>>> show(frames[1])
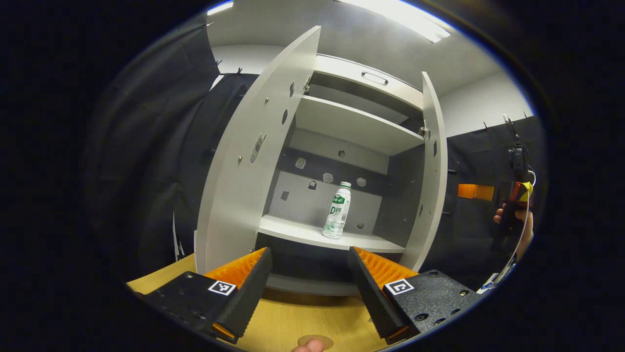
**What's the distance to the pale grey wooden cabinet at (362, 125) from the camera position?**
20.1 inches

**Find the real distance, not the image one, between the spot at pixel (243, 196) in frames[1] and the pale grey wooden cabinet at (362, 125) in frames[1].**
18.9 inches

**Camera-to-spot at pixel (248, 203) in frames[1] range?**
9.6 inches

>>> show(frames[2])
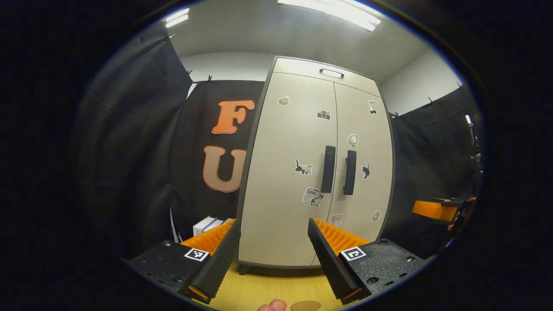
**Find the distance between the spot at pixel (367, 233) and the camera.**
12.8 inches

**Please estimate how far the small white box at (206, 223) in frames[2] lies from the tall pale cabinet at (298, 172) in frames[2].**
16.7 inches

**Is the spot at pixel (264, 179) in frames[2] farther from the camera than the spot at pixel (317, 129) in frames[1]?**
nope

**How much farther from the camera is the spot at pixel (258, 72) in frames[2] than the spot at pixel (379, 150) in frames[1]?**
15.9 inches

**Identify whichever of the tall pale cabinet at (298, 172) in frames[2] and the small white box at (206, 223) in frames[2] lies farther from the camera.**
the small white box

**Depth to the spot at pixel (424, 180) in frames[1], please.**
16.3 inches

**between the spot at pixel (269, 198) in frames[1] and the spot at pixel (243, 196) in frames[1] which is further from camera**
the spot at pixel (269, 198) in frames[1]

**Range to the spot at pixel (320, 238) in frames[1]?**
16.9 inches

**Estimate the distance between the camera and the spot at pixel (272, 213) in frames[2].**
13.7 inches

